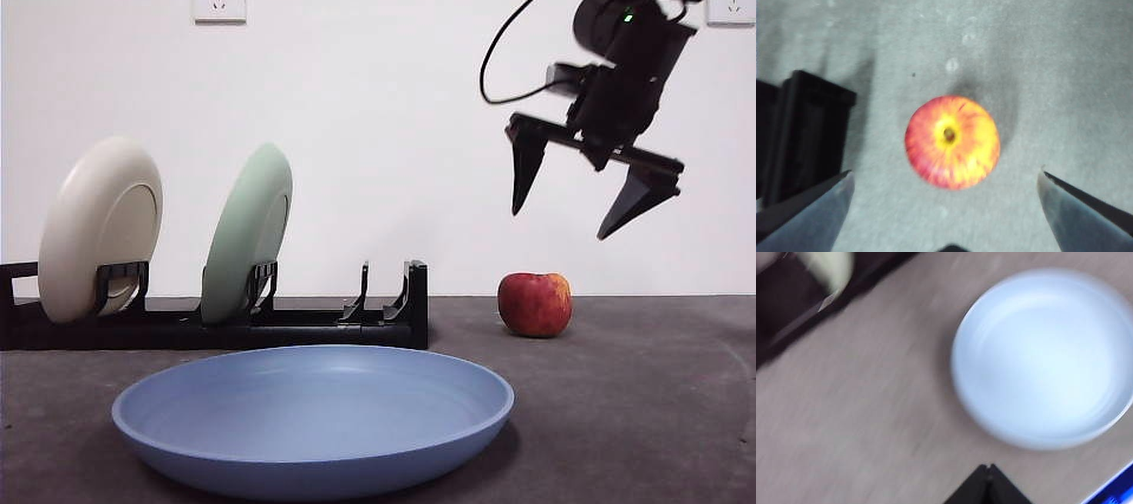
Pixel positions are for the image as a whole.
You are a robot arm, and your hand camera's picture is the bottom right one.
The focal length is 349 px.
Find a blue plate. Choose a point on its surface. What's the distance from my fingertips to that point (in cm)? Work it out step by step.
Where the fingertips would meet: at (987, 475), depth ≈ 13.3 cm
Blue plate: at (1049, 357), depth ≈ 38.7 cm
Forward = object depth - fingertip depth = 38.7 - 13.3 = 25.4 cm
Right of the fingertips ≈ 6.9 cm
Down from the fingertips ≈ -7.9 cm
Distance = √(forward² + right² + down²) = √(25.4² + 6.9² + (-7.9)²) = 27.5 cm
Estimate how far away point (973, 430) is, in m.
0.38
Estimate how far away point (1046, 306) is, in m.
0.40
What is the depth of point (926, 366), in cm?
40.7
